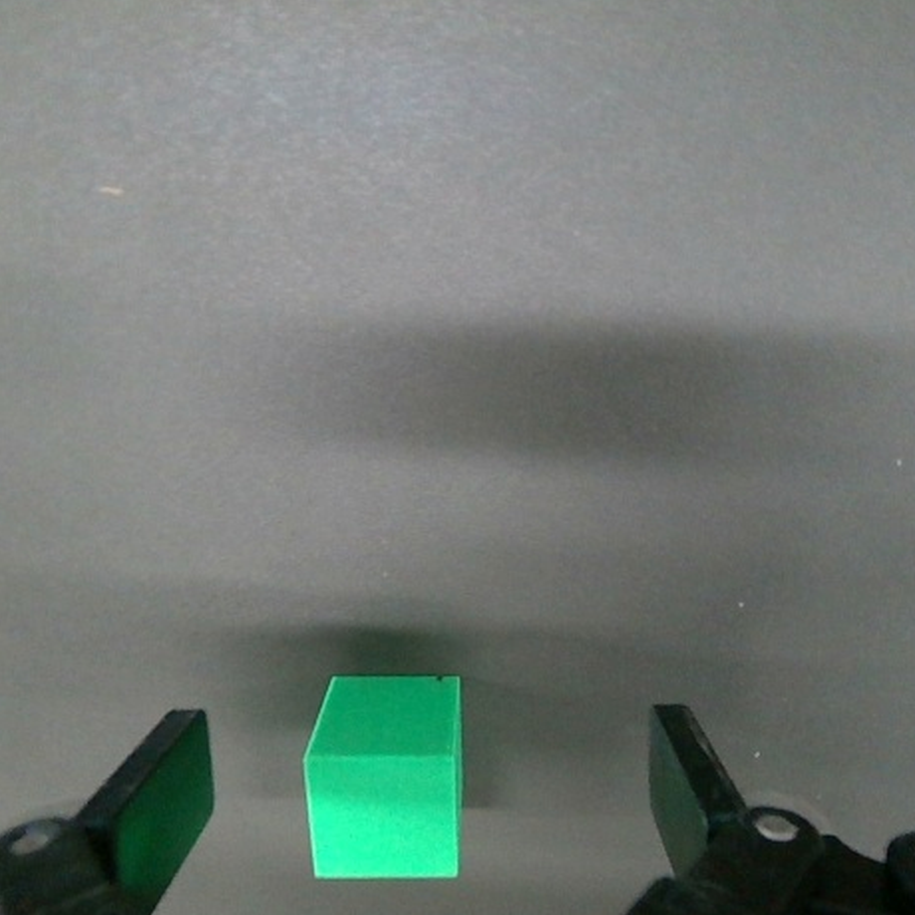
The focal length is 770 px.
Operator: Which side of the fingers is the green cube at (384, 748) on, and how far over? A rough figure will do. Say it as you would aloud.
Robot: left one centimetre
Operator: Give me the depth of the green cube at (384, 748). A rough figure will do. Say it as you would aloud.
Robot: seventeen centimetres
